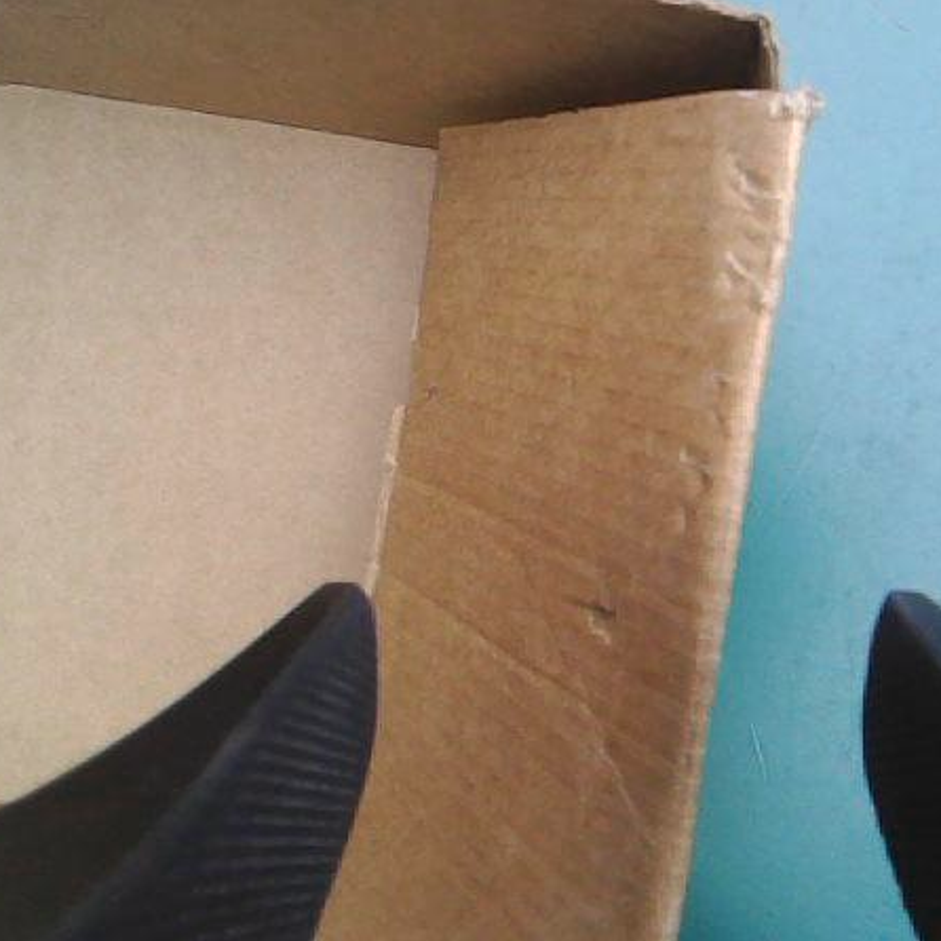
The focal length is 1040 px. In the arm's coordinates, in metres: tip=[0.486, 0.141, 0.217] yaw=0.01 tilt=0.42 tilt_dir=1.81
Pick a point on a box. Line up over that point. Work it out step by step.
Box: at (361, 258)
Spot straight below the gripper: (665, 546)
Error right in the picture: about -0.075 m
Error up in the picture: about 0.068 m
Picture right, in the arm's axes = (cos(yaw), sin(yaw)) = (cos(0.01), sin(0.01)) = (1.000, 0.010)
Picture up, in the arm's axes = (-sin(yaw), cos(yaw)) = (-0.010, 1.000)
Move = error right * picture right + error up * picture up = -0.075 * (1.000, 0.010) + 0.068 * (-0.010, 1.000) = (-0.076, 0.067) m
New position = tip + move = (0.486, 0.141) + (-0.076, 0.067) = (0.410, 0.208) m
Length of the move = sqrt((-0.076)^2 + 0.067^2) = 0.101 m
Lined up before moving (within 0.02 m)? 0.101 >= 0.02, so no
